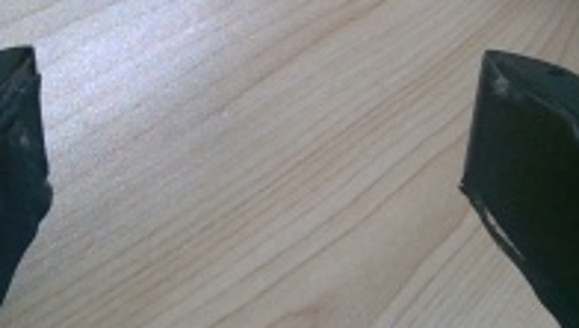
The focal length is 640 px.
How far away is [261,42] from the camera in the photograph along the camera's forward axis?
182mm

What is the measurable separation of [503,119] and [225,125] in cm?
8.2

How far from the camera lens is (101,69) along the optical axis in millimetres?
155

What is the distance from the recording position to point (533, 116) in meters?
0.094

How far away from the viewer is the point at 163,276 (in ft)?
0.476

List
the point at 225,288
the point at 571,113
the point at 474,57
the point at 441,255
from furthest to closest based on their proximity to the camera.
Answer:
the point at 474,57 > the point at 441,255 > the point at 225,288 > the point at 571,113

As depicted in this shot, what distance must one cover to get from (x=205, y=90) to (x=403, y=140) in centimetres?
6.4

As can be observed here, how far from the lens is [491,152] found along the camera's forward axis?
10.6cm

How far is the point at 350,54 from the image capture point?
0.649ft

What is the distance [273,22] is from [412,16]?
56 millimetres

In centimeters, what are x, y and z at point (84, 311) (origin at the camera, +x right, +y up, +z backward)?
(-4.3, -3.1, -13.4)

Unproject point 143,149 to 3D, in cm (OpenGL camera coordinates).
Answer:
(-3.6, 0.4, -15.3)

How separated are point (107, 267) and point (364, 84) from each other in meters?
0.096

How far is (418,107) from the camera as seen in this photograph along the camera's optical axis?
0.204 m

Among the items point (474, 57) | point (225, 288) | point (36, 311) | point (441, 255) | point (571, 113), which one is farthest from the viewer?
point (474, 57)

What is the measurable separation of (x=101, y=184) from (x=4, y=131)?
60mm

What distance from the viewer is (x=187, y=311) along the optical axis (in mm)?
145

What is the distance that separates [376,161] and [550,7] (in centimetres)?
12.3

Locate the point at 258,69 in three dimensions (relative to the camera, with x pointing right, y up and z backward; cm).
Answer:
(-0.9, 2.7, -17.9)

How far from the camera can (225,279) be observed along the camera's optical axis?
15.2 centimetres

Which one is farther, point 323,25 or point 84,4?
point 323,25

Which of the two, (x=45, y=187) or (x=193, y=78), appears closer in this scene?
(x=45, y=187)

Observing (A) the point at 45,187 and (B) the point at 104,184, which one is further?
(B) the point at 104,184
